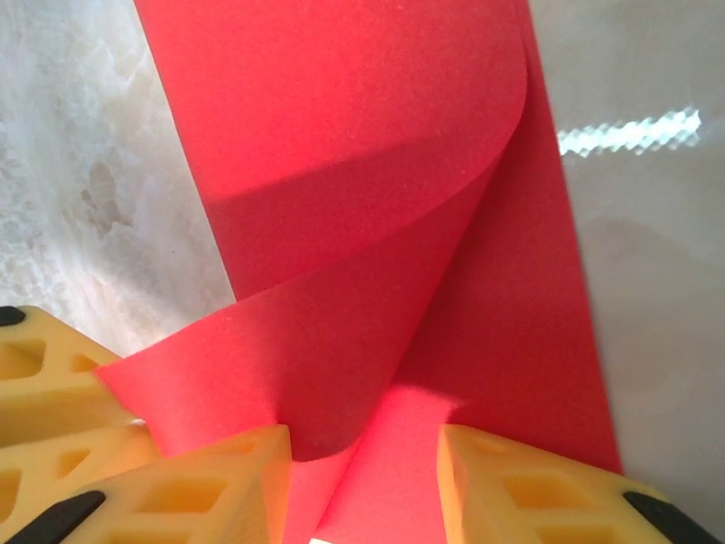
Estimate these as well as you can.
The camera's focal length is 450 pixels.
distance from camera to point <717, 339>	2.2 in
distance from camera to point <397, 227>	3.1 in
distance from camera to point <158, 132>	5.1 in
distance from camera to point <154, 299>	6.7 in
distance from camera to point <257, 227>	4.2 in
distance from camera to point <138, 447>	3.9 in
